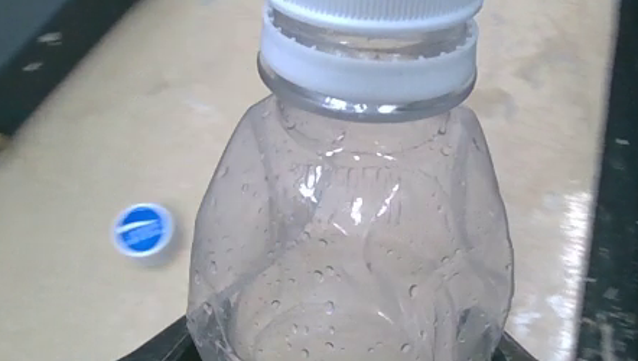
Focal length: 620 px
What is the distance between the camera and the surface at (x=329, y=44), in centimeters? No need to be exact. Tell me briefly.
The surface at (x=329, y=44) sits 8 cm from the camera.
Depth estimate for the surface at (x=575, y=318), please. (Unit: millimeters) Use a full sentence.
In this image, the depth of the surface at (x=575, y=318) is roughly 311 mm.
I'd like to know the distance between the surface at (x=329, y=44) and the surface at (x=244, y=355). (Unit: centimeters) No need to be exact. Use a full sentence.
The actual distance between the surface at (x=329, y=44) and the surface at (x=244, y=355) is close to 5 cm.
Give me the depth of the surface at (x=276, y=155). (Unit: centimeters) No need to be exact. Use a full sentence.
The z-distance from the camera to the surface at (x=276, y=155) is 9 cm.
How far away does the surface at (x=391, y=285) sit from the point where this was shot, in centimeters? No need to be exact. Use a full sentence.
The distance between the lens and the surface at (x=391, y=285) is 9 cm.
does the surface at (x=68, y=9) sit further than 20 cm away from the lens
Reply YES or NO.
YES
